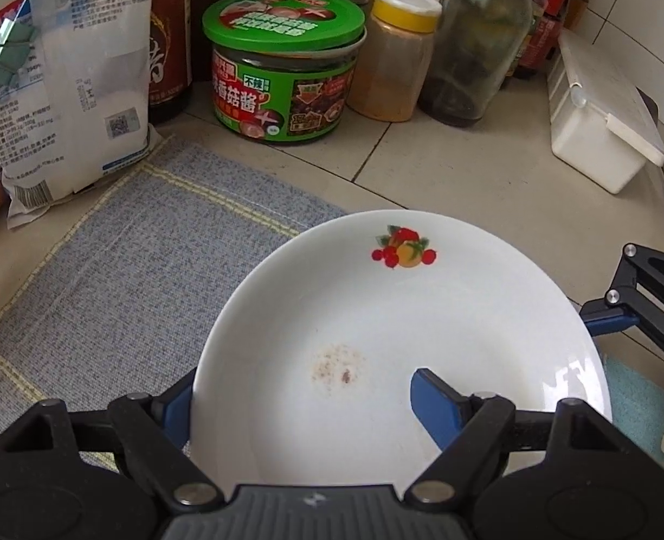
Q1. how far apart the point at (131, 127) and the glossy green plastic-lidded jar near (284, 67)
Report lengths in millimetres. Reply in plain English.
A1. Roughly 93 millimetres in a straight line.

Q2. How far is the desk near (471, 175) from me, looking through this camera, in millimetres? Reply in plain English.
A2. About 283 millimetres from the camera.

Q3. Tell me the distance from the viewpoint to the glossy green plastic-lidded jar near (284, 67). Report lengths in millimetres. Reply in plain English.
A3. Roughly 207 millimetres from the viewpoint.

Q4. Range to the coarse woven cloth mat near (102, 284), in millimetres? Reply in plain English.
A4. It's roughly 181 millimetres from the lens.

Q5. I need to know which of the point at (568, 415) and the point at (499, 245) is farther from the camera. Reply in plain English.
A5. The point at (499, 245) is further.

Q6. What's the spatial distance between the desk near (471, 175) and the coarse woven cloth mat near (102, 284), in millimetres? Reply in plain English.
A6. I get 254 millimetres.

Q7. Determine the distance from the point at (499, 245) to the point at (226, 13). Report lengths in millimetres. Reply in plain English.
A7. Around 211 millimetres.

